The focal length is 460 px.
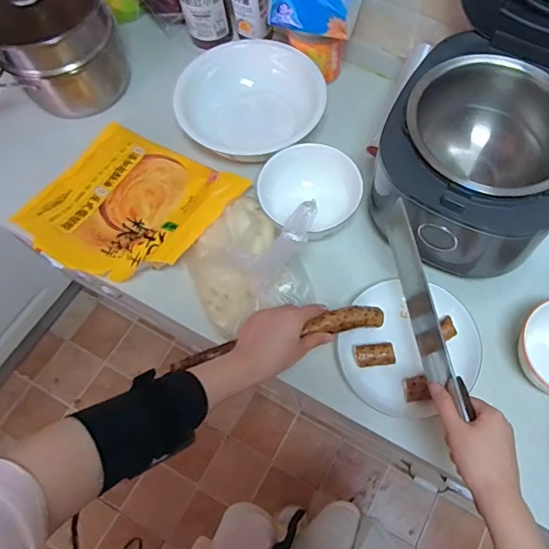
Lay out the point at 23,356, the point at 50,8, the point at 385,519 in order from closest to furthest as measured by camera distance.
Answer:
the point at 50,8, the point at 385,519, the point at 23,356

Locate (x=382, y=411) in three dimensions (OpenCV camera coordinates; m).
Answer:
(0.150, 0.186, 0.605)

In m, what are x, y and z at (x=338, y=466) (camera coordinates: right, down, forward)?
(0.188, 0.539, 1.266)

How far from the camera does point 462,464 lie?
1.321 feet

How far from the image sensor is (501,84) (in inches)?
22.27

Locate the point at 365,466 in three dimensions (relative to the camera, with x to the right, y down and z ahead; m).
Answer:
(0.262, 0.538, 1.254)

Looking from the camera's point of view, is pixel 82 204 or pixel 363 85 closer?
pixel 82 204

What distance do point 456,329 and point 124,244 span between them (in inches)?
19.91

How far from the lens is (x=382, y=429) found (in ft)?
1.97

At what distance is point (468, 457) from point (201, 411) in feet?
0.82

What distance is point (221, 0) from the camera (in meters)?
0.82

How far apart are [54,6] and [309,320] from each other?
0.64 meters

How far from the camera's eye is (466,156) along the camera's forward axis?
0.66 m

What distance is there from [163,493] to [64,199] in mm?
885

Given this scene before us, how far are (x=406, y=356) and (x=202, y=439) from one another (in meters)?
0.89

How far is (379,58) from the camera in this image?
830 millimetres

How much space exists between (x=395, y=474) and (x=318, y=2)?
1.14m

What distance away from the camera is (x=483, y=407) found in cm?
42.9

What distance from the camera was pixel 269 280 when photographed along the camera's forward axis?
0.59 meters

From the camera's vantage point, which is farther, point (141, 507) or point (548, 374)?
point (141, 507)

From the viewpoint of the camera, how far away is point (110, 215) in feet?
2.45

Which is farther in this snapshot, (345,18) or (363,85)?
(363,85)

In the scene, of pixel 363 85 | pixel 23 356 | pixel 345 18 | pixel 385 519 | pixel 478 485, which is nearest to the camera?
pixel 478 485
